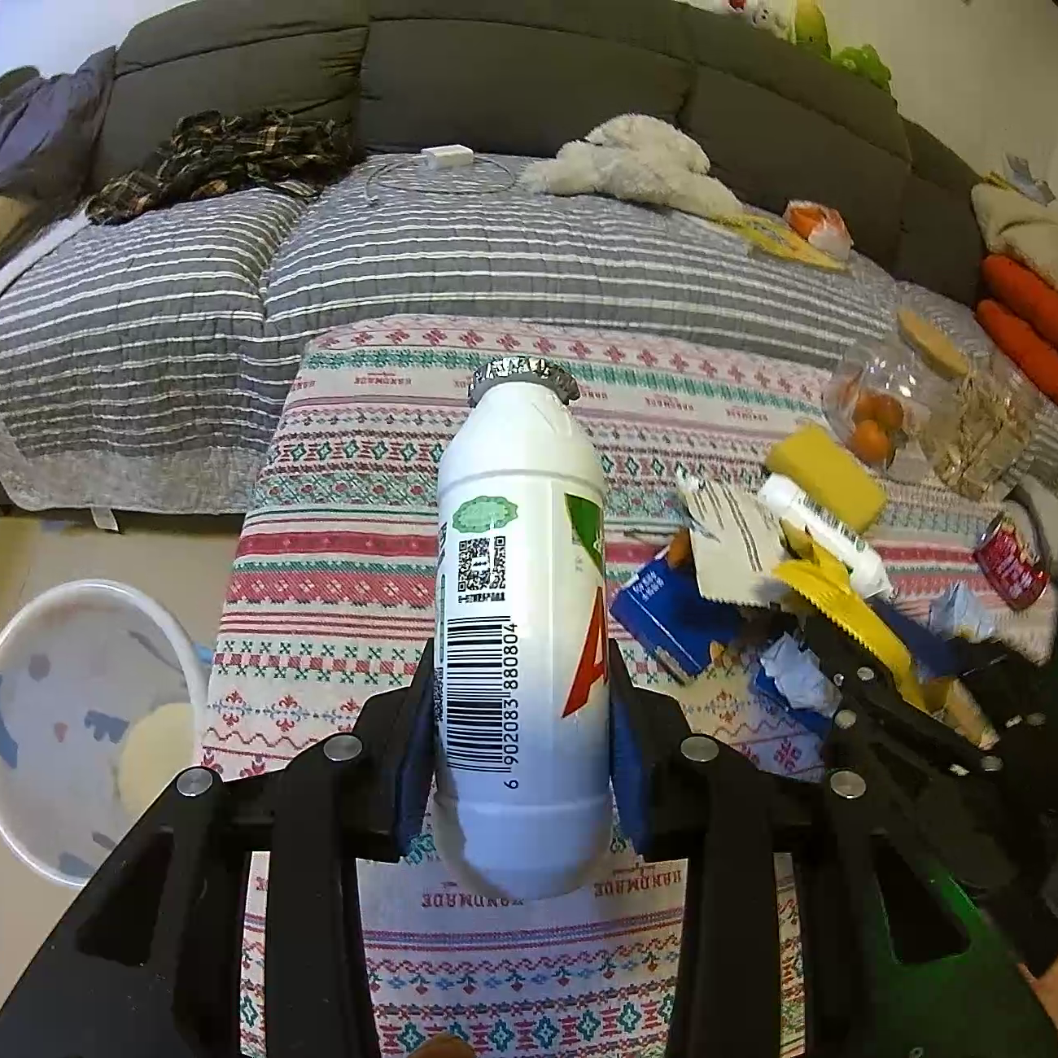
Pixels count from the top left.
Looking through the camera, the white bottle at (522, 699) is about 8.6 centimetres away.
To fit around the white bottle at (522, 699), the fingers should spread 3.3 centimetres.
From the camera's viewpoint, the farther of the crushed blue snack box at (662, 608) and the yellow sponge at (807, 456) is the yellow sponge.
